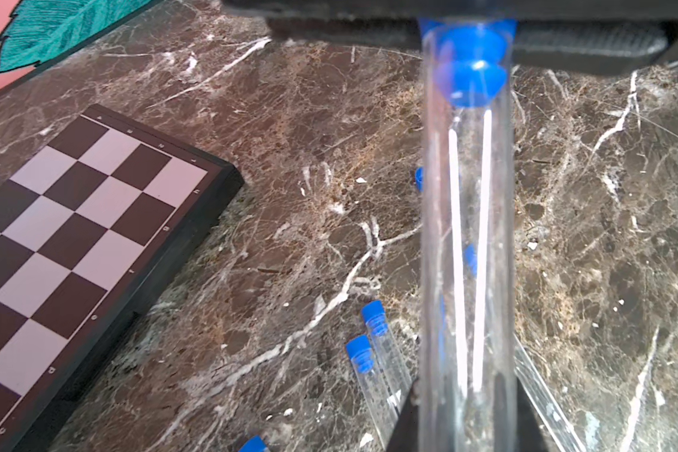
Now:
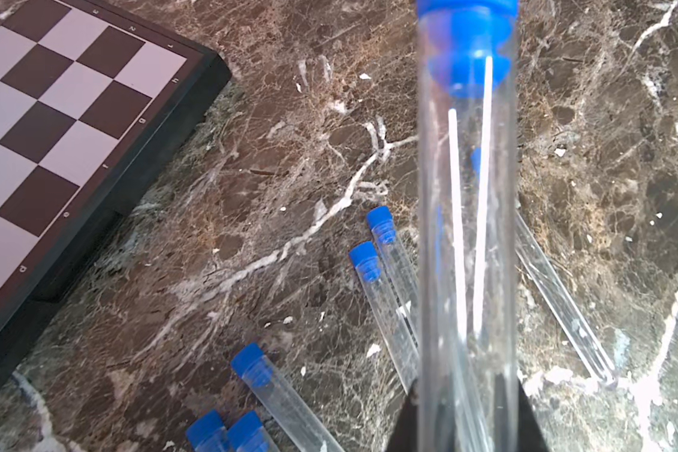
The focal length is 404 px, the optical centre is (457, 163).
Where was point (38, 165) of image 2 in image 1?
[71, 271]
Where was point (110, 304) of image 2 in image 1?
[124, 401]
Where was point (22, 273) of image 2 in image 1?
[51, 374]
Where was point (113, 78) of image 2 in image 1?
[142, 191]
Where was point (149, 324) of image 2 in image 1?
[159, 419]
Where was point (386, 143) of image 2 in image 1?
[379, 241]
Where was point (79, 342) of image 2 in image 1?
[93, 440]
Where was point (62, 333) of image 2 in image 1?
[78, 431]
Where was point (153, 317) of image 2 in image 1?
[164, 413]
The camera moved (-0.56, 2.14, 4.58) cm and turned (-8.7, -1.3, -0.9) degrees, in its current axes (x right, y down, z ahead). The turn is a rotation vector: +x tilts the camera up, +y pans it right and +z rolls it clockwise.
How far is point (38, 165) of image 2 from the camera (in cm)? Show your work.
Match in image 1: (71, 271)
Lens distortion: small
Corrected for the turn = (71, 271) rotated by (8.7, 1.3, 0.9) degrees = (97, 200)
Parallax in x = 97 - 38 = 59 px
Pixels from centre = 97 - 457 = -360 px
Depth = (focal length * move right - pixels from centre * move ahead) / parallax = (404 * (-0.56) - (-360) * 4.58) / 59 = (-226.24 - (-1648.8)) / 59 = 1422.56 / 59 = 24.1 cm
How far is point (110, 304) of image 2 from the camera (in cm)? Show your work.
Match in image 1: (124, 401)
Lens distortion: small, but non-square pixels can throw off triangulation
Depth by eye ≈ 24.3 cm
